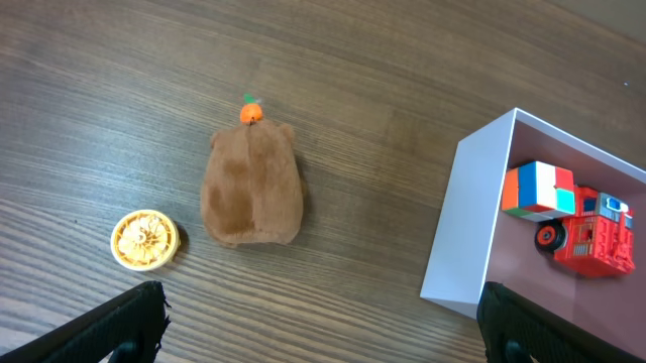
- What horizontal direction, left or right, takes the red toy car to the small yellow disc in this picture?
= left
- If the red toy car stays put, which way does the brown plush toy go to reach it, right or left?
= right
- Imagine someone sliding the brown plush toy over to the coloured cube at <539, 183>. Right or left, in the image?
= right
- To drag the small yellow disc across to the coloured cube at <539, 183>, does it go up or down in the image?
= up
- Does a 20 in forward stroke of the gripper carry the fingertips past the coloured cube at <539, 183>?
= Yes
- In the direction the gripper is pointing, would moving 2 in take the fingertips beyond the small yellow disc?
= No
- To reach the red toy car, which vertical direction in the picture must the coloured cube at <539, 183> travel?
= down
